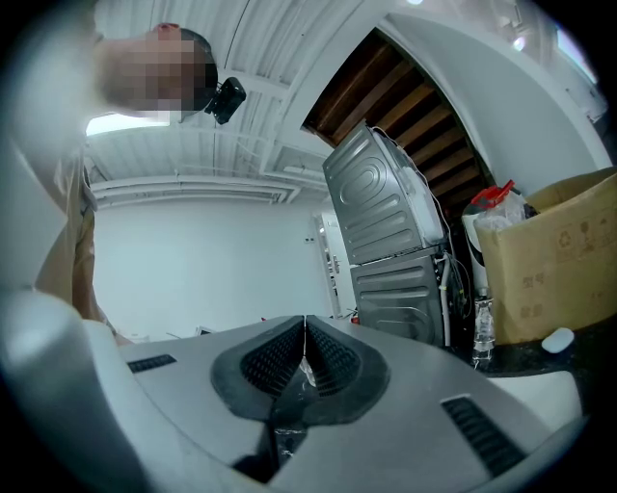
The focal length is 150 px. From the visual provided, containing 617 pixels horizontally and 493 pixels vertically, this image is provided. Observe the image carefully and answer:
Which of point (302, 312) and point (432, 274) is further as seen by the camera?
point (302, 312)

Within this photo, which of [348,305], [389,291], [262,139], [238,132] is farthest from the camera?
[348,305]

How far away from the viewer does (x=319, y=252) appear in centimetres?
266.7

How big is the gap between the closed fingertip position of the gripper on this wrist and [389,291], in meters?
0.763

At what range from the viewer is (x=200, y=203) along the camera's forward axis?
6.421ft

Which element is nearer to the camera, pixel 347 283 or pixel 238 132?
pixel 238 132

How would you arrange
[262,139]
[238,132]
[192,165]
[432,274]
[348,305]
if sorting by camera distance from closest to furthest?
[432,274] → [238,132] → [262,139] → [192,165] → [348,305]

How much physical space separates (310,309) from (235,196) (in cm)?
219.1

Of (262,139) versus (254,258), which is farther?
(254,258)

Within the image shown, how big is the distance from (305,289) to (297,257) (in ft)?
1.809

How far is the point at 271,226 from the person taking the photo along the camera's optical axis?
7.830 ft

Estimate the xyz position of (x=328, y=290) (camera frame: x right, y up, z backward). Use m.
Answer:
(0.404, -0.806, -2.545)

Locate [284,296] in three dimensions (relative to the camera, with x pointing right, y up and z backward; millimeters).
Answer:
(-330, -787, -2189)

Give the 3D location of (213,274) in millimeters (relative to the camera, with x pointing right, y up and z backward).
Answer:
(-1305, -410, -1830)

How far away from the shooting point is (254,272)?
2084 mm

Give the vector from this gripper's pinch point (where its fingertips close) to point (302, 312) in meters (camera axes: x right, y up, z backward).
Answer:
(-0.054, -1.031, -2.127)

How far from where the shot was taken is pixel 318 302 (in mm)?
2402

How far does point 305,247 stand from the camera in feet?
8.398

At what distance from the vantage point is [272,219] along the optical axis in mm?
2432

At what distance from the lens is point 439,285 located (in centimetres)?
49.5

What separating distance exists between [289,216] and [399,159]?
6.773 feet

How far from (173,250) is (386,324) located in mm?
2559

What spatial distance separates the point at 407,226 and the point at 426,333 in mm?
524

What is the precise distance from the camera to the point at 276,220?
245.8 cm

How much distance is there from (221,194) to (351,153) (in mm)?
1962

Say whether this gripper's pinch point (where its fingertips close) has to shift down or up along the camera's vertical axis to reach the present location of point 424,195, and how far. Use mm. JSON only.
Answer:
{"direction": "up", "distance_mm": 309}

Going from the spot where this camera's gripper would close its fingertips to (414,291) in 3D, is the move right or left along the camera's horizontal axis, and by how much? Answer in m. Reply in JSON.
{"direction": "right", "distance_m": 0.521}
